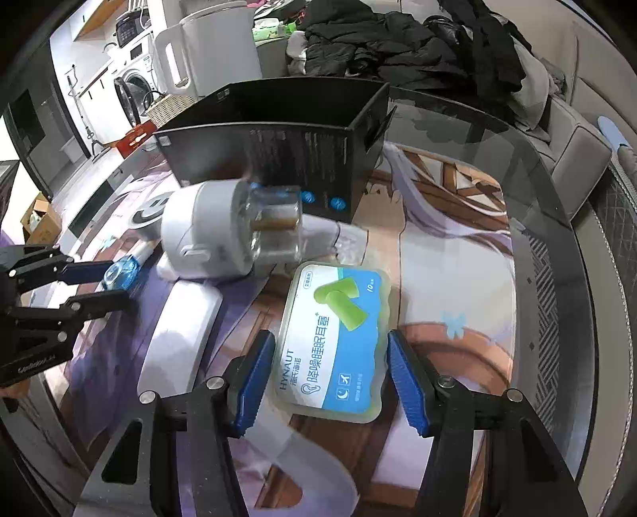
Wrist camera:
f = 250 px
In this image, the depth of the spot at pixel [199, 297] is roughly 13.4 cm.
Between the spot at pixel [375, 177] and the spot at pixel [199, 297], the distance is 16.3 cm.
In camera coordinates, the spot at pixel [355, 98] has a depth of 17.8 cm.
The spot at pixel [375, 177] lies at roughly 19.3 cm from the camera.
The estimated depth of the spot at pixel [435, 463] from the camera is 4.2 cm.
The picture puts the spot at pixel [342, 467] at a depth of 9.1 cm.
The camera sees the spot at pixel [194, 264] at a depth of 11.1 cm.
